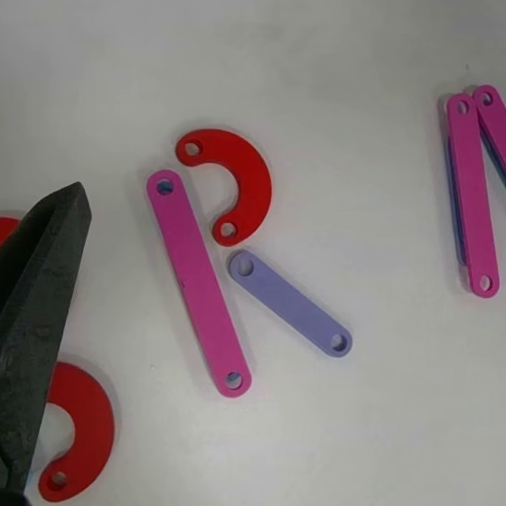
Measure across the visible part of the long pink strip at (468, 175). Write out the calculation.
Physical size ~ 13.1 cm
Opposite edges: (458, 93), (485, 297)
Size in the image = sqrt((485 - 458)**2 + (297 - 93)**2) = 206 px
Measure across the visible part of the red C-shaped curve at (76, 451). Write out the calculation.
Physical size ~ 6.2 cm
Opposite edges: (71, 496), (86, 374)
Size in the image = sqrt((86 - 71)**2 + (496 - 374)**2) = 123 px
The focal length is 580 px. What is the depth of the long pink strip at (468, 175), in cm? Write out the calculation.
Depth = focal length * physical size / size in the image = 580 * 13.1 / 206 = 36.9 cm
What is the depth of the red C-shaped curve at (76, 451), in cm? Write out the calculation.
Depth = focal length * physical size / size in the image = 580 * 6.2 / 123 = 29.2 cm
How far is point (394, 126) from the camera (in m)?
0.370
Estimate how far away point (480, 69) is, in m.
0.390
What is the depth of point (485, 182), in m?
0.369
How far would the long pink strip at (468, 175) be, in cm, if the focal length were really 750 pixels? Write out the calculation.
Depth = focal length * physical size / size in the image = 750 * 13.1 / 206 = 47.7 cm
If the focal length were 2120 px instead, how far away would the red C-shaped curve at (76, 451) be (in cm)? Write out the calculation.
Depth = focal length * physical size / size in the image = 2120 * 6.2 / 123 = 106.9 cm
